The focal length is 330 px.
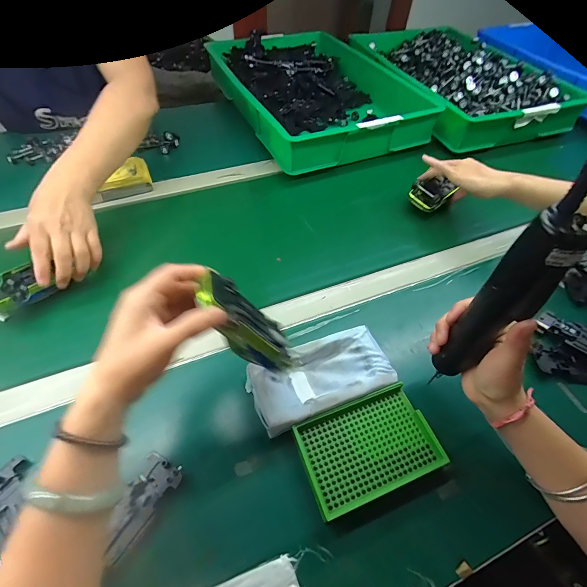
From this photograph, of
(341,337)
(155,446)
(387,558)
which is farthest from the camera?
(155,446)

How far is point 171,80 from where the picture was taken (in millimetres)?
1205

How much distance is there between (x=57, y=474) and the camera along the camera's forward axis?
22.3cm

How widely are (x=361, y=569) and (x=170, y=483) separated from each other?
194 millimetres

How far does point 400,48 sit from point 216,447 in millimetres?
1239

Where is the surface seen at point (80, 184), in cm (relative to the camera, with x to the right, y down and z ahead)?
(-30.3, -15.5, 46.5)

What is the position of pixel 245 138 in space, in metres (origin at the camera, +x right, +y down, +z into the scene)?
(-0.122, -0.395, 0.833)

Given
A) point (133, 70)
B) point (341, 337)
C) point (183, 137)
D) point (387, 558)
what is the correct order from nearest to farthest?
1. point (387, 558)
2. point (341, 337)
3. point (133, 70)
4. point (183, 137)

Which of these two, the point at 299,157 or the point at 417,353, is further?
the point at 299,157

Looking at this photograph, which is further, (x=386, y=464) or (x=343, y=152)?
(x=343, y=152)

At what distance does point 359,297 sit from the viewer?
488 millimetres

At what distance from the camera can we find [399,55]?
1.02 metres

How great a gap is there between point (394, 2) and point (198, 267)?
6.604 feet

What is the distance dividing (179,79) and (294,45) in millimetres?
487

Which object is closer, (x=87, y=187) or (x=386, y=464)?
(x=386, y=464)

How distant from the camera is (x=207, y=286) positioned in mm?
275

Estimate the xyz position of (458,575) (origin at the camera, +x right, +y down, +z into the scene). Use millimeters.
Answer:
(150, 255, 297)

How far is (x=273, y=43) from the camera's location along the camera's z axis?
919 mm

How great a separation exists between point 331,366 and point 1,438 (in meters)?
0.37

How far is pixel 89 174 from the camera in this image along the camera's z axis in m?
0.47

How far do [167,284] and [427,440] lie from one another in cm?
30.9

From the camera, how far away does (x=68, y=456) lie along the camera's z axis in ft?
0.75

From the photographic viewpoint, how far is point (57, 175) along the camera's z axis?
1.473 ft
